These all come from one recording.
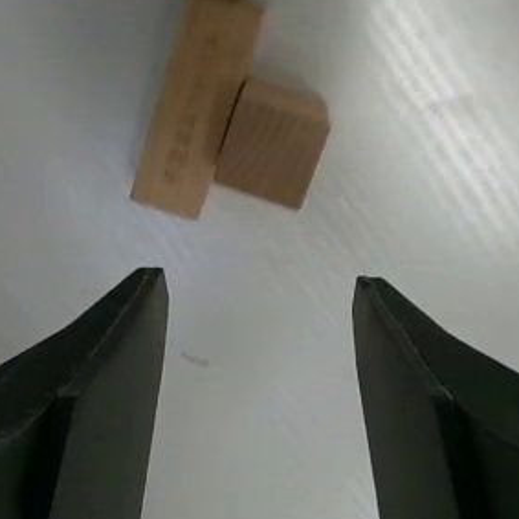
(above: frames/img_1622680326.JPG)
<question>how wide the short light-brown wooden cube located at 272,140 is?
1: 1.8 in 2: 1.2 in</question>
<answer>2</answer>
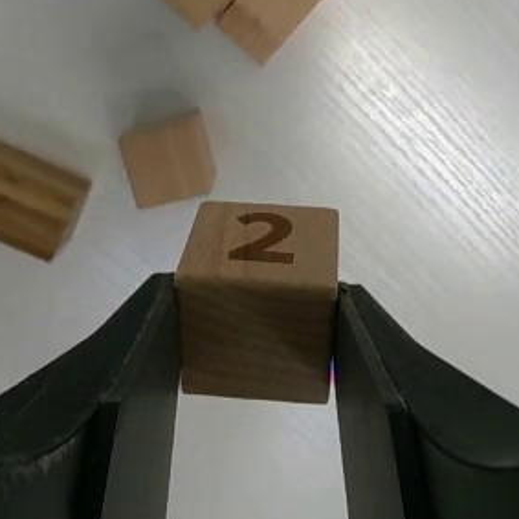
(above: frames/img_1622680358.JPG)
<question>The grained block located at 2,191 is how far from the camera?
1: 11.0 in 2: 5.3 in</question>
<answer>1</answer>
